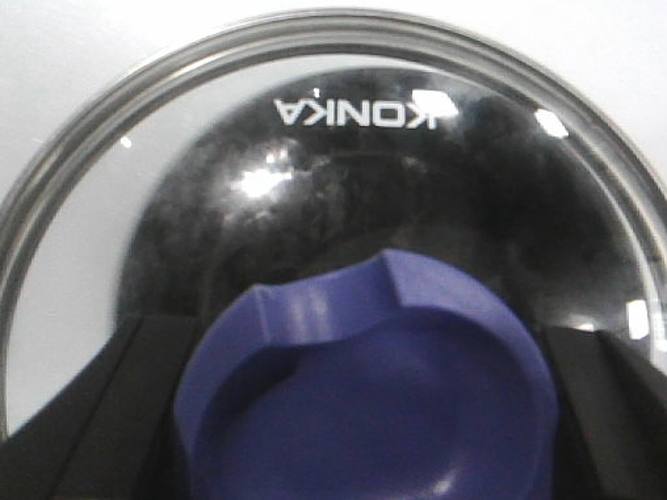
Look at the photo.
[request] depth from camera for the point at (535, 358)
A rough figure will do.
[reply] The depth is 9 centimeters.
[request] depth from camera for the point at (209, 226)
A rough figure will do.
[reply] The depth is 18 centimeters.
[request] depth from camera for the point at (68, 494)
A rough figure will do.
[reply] The depth is 7 centimeters.
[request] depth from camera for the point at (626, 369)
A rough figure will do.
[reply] The depth is 9 centimeters.
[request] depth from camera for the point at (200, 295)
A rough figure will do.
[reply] The depth is 18 centimeters.
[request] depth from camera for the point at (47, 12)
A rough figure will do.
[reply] The depth is 30 centimeters.
